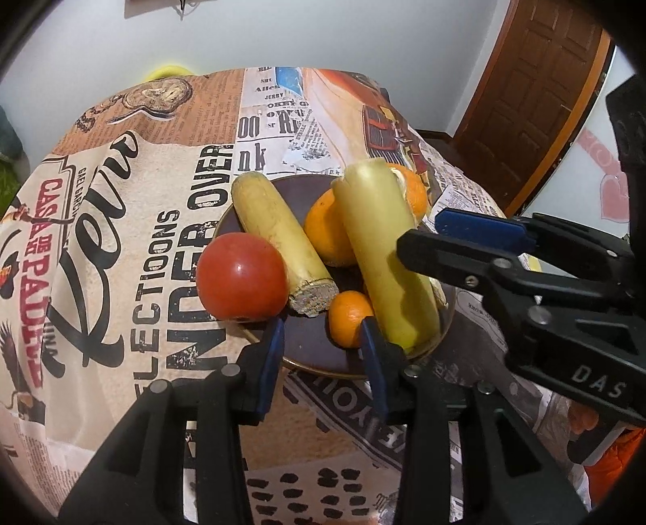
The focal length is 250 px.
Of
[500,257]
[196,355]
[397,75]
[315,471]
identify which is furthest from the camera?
[397,75]

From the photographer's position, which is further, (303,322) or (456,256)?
(303,322)

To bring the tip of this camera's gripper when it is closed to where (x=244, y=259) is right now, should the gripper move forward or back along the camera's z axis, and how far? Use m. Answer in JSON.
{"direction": "back", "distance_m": 0.022}

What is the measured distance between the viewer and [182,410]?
61mm

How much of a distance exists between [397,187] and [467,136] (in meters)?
2.15

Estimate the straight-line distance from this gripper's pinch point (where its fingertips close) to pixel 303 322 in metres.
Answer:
0.03

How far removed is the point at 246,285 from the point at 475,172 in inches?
82.79

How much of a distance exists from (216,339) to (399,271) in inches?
4.59

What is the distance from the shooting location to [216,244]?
11.1 centimetres

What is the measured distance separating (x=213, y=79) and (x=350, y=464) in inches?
22.30

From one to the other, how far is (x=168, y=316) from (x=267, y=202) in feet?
0.34

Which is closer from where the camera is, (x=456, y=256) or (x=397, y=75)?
(x=456, y=256)

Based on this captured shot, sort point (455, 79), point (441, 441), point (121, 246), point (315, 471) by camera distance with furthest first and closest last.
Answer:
point (455, 79)
point (121, 246)
point (315, 471)
point (441, 441)

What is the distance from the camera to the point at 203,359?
0.432 ft

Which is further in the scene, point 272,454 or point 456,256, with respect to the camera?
point 272,454

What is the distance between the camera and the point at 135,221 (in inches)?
7.11

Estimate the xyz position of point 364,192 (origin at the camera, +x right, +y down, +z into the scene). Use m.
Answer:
(0.020, -0.033, 0.117)

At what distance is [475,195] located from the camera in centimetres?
30.3

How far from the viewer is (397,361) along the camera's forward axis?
82 millimetres

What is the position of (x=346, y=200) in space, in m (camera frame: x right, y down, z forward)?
(0.011, -0.030, 0.123)

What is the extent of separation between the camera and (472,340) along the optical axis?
17.6cm

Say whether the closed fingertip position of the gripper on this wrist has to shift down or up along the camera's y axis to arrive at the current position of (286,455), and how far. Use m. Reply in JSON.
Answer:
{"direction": "down", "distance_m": 0.077}

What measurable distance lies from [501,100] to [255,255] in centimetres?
212.4

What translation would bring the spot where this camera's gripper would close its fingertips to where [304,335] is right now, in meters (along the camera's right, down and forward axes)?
(-0.011, 0.011, 0.014)

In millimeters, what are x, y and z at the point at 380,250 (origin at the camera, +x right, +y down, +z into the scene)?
(28, -4, 120)

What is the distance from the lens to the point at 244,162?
10.36 inches

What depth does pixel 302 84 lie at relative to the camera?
36.2 centimetres
